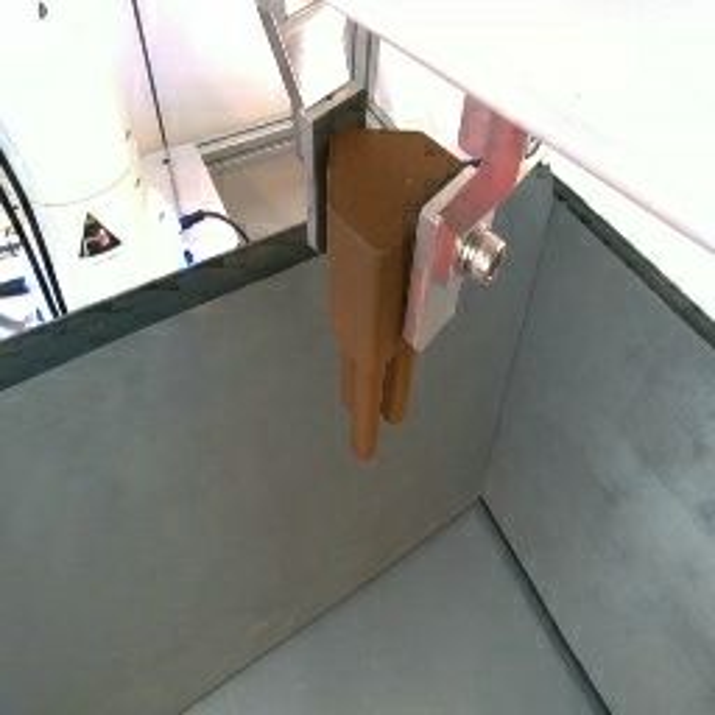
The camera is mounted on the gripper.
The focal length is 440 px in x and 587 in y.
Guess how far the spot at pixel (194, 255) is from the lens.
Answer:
I'd estimate 53 centimetres.
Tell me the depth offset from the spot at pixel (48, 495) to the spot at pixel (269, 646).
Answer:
7 centimetres farther.
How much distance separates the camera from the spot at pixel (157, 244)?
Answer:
The depth is 45 centimetres.
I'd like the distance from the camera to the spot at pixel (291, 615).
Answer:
The depth is 35 centimetres.
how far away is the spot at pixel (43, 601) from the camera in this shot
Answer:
Roughly 28 centimetres from the viewpoint.
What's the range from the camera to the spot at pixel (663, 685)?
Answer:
The depth is 31 centimetres.
